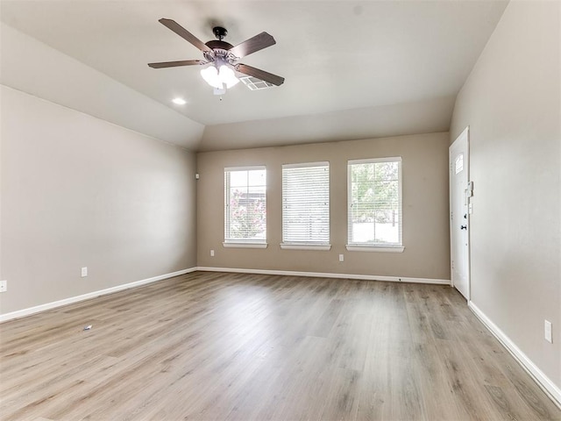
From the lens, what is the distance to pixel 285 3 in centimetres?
253

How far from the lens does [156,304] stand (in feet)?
13.2

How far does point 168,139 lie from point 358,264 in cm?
437

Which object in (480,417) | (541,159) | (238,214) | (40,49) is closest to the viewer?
(480,417)

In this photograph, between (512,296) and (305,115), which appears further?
(305,115)

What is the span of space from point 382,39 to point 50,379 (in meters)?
4.07

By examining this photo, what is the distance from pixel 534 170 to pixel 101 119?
207 inches

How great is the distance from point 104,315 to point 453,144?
5520 millimetres

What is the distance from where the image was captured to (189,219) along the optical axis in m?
6.60

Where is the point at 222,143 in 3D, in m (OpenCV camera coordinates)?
(-1.25, -1.44, 6.44)

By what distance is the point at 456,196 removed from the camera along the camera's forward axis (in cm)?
466

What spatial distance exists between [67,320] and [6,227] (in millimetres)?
1271

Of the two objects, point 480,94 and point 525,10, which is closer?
point 525,10

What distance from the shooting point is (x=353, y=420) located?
5.52 ft

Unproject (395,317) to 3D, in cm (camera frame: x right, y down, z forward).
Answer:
(133, 124, 346)

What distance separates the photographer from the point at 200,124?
19.4 feet

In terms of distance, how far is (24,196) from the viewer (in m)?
3.59

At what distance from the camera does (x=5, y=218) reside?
3.42 metres

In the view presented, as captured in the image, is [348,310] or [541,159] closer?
[541,159]

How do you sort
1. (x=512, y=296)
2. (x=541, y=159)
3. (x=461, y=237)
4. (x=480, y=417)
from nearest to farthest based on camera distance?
(x=480, y=417), (x=541, y=159), (x=512, y=296), (x=461, y=237)

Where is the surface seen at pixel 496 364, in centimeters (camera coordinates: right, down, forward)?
(169, 120, 235)

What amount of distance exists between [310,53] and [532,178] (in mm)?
2381

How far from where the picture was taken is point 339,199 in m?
5.85
